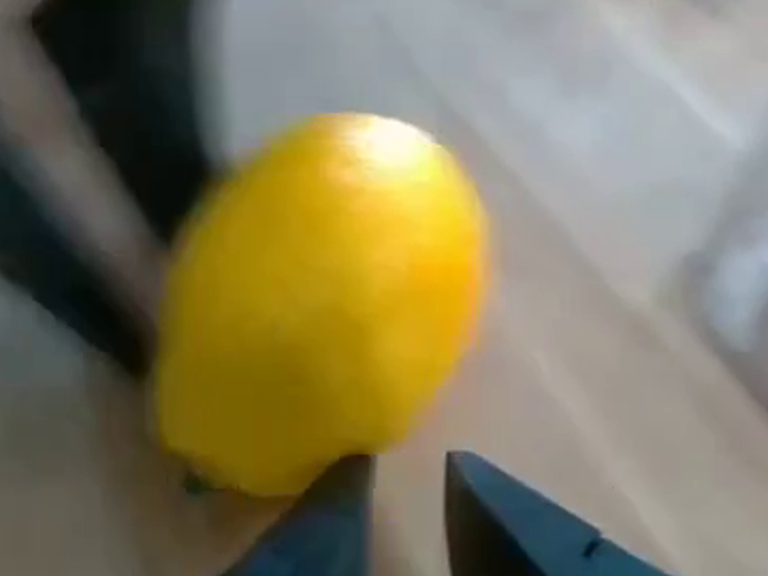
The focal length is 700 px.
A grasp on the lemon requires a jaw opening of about 67 millimetres.
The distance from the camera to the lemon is 102 millimetres.
